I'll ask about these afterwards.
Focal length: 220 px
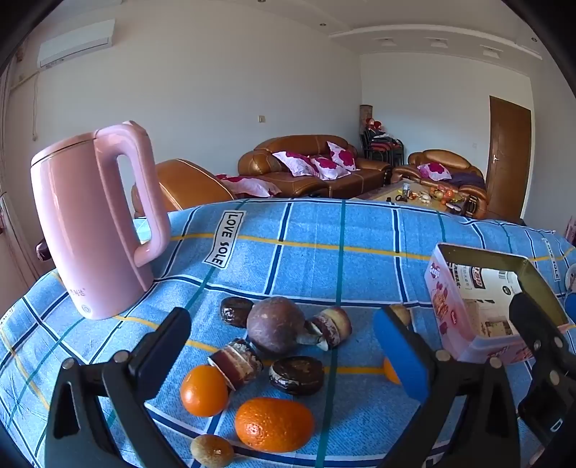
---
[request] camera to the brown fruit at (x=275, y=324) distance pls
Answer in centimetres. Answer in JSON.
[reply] {"value_cm": 15.5}
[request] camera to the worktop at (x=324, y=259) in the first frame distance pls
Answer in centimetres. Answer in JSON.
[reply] {"value_cm": 26.7}
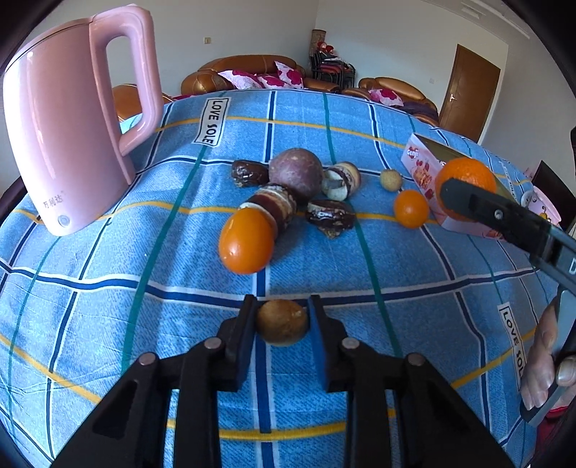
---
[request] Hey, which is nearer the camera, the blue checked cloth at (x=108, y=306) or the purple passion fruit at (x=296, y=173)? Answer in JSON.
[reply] {"value": "blue checked cloth"}
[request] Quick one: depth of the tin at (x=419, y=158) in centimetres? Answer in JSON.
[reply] {"value_cm": 22.6}
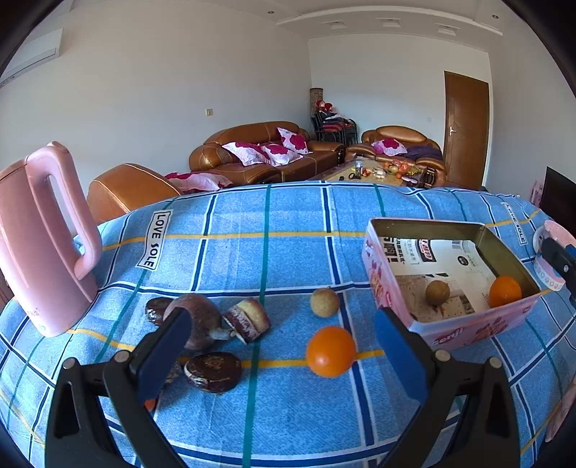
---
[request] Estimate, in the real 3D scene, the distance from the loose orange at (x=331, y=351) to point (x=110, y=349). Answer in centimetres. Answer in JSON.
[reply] {"value_cm": 20.7}
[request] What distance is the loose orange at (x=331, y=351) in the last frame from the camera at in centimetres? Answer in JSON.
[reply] {"value_cm": 13.4}
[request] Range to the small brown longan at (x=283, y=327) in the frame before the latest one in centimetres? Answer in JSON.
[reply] {"value_cm": 10.0}
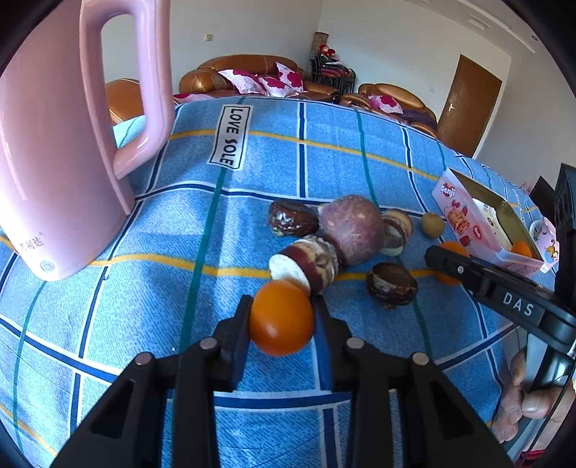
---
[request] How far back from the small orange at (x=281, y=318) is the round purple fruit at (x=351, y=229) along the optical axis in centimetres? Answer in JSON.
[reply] {"value_cm": 3.5}
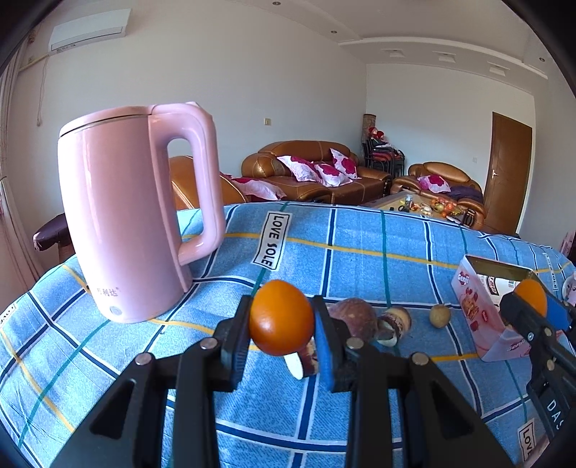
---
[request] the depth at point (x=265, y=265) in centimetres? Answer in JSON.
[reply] {"value_cm": 27.5}
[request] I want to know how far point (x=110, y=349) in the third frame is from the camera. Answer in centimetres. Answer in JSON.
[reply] {"value_cm": 15.1}
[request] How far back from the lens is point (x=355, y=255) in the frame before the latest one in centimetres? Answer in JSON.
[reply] {"value_cm": 13.2}
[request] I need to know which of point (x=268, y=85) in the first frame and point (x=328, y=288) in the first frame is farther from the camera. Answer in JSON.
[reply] {"value": "point (x=268, y=85) in the first frame"}
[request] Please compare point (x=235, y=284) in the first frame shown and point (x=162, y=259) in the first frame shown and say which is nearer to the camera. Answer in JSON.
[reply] {"value": "point (x=235, y=284) in the first frame shown"}
